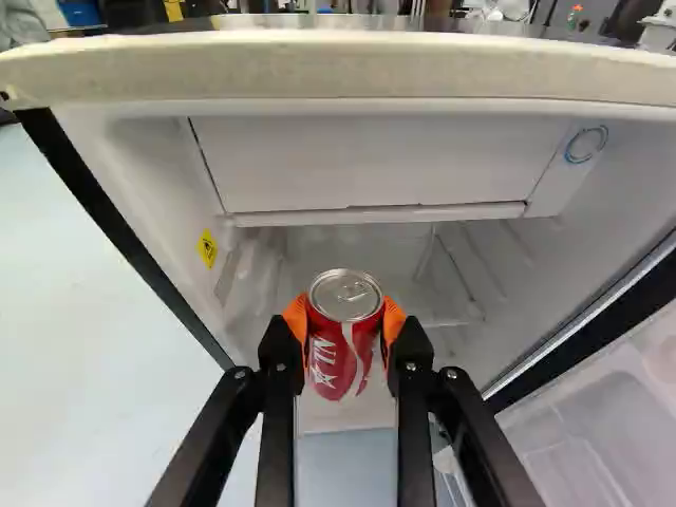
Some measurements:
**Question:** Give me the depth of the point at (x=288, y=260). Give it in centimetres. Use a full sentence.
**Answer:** The depth of the point at (x=288, y=260) is 64.1 centimetres.

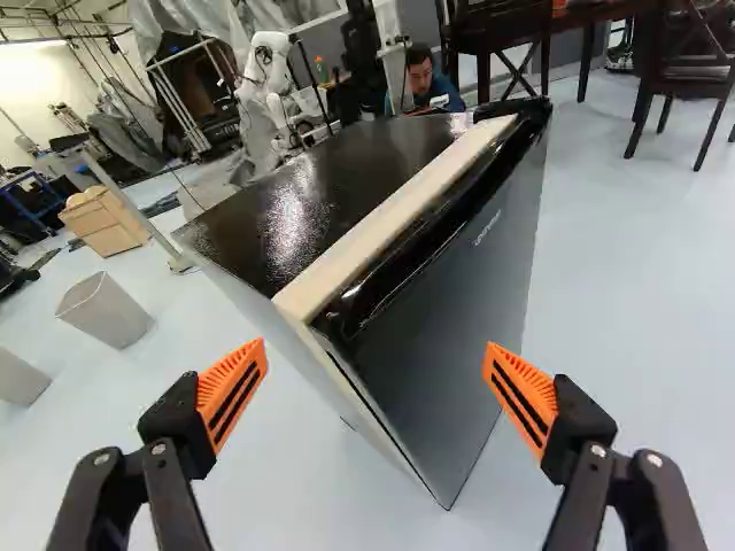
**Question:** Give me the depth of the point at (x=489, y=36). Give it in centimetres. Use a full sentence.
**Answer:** The depth of the point at (x=489, y=36) is 158.0 centimetres.

